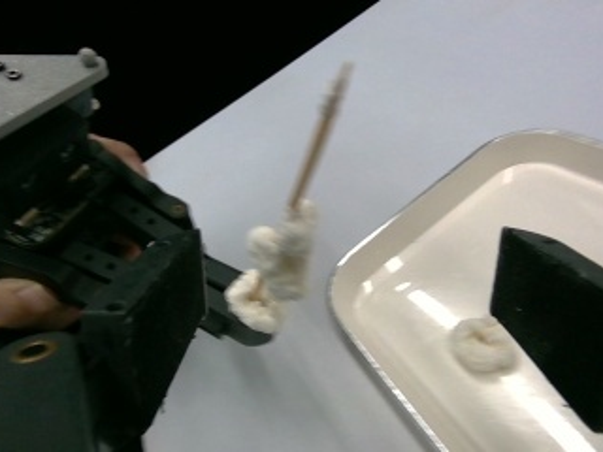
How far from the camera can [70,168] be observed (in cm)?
17.0

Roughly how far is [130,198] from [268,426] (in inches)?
4.84

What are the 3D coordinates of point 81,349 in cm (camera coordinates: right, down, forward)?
(-3.4, 1.9, 6.4)

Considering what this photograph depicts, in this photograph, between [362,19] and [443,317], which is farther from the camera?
[362,19]

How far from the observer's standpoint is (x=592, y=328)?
65 millimetres

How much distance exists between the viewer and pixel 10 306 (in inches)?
6.70

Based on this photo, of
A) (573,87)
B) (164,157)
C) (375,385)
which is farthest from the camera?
(164,157)

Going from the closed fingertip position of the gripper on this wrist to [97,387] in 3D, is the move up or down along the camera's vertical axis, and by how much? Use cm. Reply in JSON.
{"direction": "down", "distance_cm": 1.8}

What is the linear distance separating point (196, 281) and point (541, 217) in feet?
0.579

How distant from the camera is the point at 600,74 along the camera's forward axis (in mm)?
247

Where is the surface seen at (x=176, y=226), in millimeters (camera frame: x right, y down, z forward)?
(-56, 0, 184)

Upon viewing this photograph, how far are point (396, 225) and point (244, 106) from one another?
1.014 ft

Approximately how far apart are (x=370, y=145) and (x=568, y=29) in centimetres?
16.7

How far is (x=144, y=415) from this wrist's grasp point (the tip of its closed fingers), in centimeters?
6.3

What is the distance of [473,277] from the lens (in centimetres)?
19.2

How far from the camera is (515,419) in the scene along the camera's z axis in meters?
0.146

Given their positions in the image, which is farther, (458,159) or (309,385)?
(458,159)

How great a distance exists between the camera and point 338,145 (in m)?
0.327

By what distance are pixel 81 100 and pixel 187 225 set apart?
0.065 meters

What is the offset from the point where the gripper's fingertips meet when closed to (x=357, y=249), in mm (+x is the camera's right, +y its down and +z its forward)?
(18, 6, 103)

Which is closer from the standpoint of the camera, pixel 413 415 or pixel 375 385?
pixel 413 415

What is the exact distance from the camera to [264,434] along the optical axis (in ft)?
0.622

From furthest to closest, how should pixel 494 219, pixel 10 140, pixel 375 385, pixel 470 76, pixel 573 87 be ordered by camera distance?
pixel 470 76, pixel 573 87, pixel 494 219, pixel 375 385, pixel 10 140

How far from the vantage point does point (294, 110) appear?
0.403 meters

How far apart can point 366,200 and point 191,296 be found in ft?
0.634

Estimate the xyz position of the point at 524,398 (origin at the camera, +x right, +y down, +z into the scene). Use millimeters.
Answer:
(83, 64, 149)

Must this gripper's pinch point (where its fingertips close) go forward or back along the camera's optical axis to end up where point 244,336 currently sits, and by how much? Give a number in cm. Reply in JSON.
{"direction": "forward", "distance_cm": 5.2}
